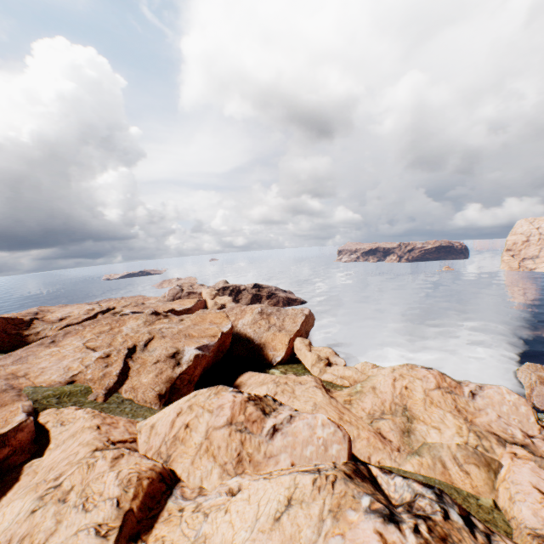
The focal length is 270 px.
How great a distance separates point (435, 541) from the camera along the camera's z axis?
10.7m

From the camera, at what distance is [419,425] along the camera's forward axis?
1139 inches

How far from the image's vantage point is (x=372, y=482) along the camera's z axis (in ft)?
50.1

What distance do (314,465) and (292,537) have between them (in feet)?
13.4

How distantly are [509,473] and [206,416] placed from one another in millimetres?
24776

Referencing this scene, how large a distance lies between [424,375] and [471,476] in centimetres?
1308

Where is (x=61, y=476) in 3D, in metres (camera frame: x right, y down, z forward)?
(-14.15, 13.75, 18.30)

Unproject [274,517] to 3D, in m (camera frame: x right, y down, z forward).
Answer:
(0.10, 11.14, 12.35)

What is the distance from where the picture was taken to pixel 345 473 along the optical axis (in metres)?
13.9

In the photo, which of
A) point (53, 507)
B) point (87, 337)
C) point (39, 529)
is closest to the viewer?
point (39, 529)

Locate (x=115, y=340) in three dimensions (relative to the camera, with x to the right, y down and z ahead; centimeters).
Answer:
(-2656, 1159, 4606)

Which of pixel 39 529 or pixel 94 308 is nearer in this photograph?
pixel 39 529

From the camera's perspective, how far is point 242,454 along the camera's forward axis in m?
21.2

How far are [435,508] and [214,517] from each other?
10.9 meters

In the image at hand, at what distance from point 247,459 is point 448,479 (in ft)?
54.8

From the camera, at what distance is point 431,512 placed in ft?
39.9

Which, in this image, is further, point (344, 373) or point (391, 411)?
point (344, 373)

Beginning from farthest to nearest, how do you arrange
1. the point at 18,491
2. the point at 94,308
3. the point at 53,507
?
1. the point at 94,308
2. the point at 18,491
3. the point at 53,507

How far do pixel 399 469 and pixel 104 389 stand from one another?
34.4m

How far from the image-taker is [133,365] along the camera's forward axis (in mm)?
40719

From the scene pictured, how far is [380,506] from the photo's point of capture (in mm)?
11742

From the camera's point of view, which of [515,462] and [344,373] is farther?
[344,373]

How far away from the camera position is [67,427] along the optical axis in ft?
82.8
